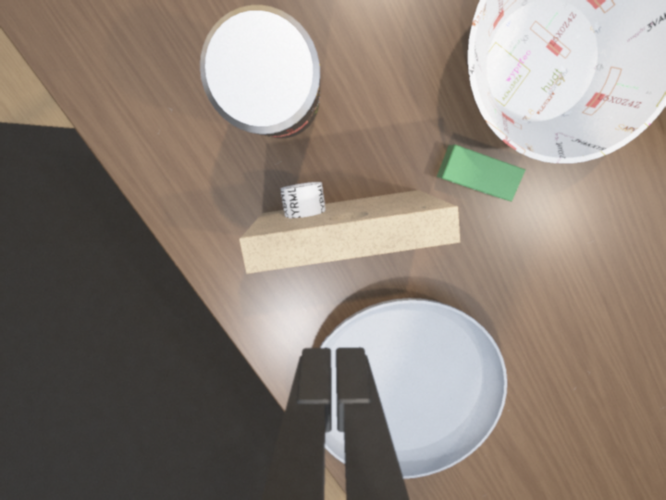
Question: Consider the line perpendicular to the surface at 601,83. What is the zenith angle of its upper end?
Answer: 57 degrees

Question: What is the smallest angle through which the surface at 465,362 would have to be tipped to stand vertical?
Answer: 90 degrees

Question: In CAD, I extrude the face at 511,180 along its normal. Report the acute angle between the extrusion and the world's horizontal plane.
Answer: 90 degrees

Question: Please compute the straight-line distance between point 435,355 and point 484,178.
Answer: 176 mm

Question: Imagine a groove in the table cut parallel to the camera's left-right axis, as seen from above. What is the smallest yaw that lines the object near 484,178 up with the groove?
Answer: 18 degrees

